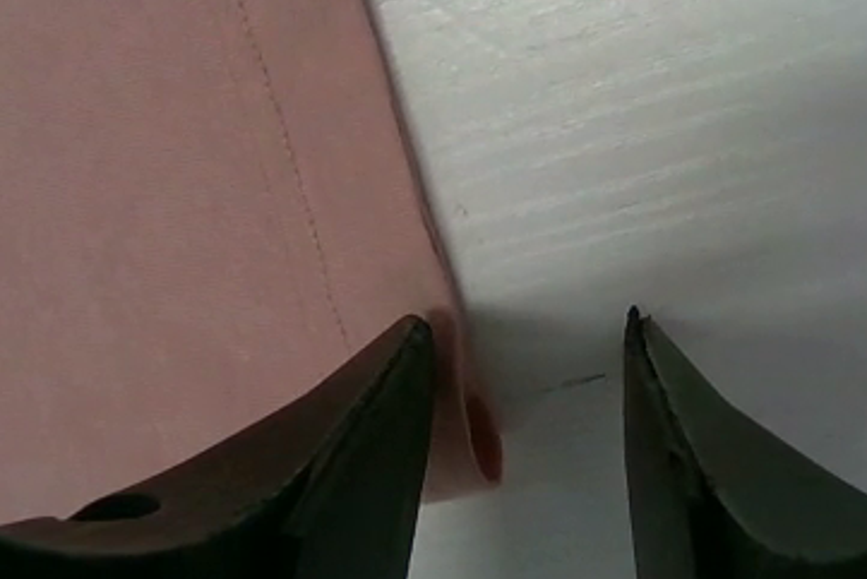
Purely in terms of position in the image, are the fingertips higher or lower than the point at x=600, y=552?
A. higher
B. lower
A
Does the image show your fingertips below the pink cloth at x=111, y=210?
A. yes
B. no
A
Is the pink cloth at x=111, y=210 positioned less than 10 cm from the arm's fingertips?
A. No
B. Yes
B
